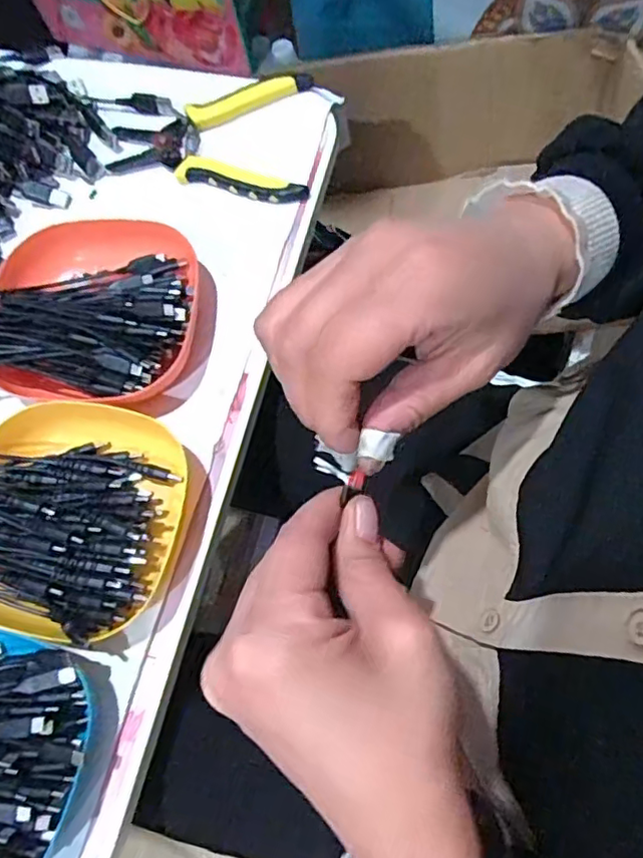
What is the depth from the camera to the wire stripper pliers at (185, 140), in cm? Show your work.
Edge pixels: (111, 174), (291, 182)
True span across the view ≈ 14.0 cm
Span in pixels = sqrt((291 - 111)^2 + (182 - 174)^2) = 180 px
Focal length ≈ 600 px
Distance from the camera = focal length * true span / span in pixels = 600 * 14.0 / 180 = 46.7 cm
